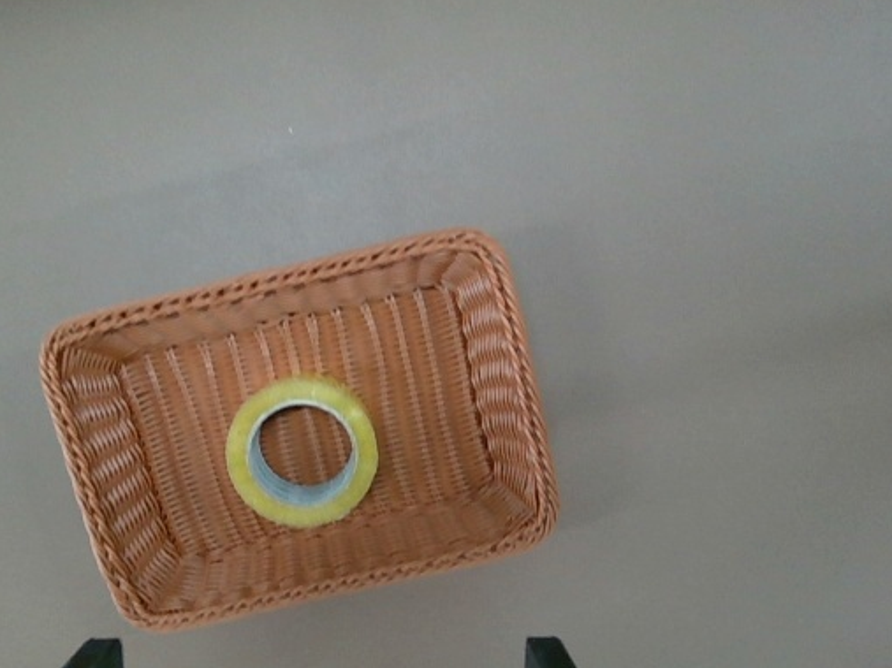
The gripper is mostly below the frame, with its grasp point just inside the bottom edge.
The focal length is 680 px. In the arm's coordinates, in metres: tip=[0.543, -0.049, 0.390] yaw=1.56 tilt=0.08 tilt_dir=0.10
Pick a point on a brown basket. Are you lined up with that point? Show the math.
Brown basket: at (412, 322)
Going straight down, the gripper lands at: (351, 403)
Gap right in the image ≈ 0.048 m
Gap up in the image ≈ 0.056 m
Image right, in the arm's axes = (cos(yaw), sin(yaw)) = (cos(1.56), sin(1.56)) = (0.011, 1.000)
Image up, in the arm's axes = (-sin(yaw), cos(yaw)) = (-1.000, 0.011)
Move = gap right × image right + gap up × image up = 0.048 × (0.011, 1.000) + 0.056 × (-1.000, 0.011) = (-0.055, 0.049) m
Goal = tip + move = (0.543, -0.049) + (-0.055, 0.049) = (0.488, 0.000) m
Distance to move = √((-0.055)² + 0.049²) = 0.074 m
Lined up (within 0.02 m)? 0.074 ≥ 0.02, so no
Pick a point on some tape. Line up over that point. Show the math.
Tape: at (303, 507)
Going straight down, the gripper lands at: (351, 403)
Gap right in the image ≈ -0.037 m
Gap up in the image ≈ -0.075 m
Image right, in the arm's axes = (cos(yaw), sin(yaw)) = (cos(1.56), sin(1.56)) = (0.011, 1.000)
Image up, in the arm's axes = (-sin(yaw), cos(yaw)) = (-1.000, 0.011)
Move = gap right × image right + gap up × image up = -0.037 × (0.011, 1.000) + (-0.075) × (-1.000, 0.011) = (0.075, -0.038) m
Goal = tip + move = (0.543, -0.049) + (0.075, -0.038) = (0.618, -0.087) m
Distance to move = √(0.075² + (-0.038)²) = 0.084 m
Lined up before moving (within 0.02 m)? 0.084 ≥ 0.02, so no
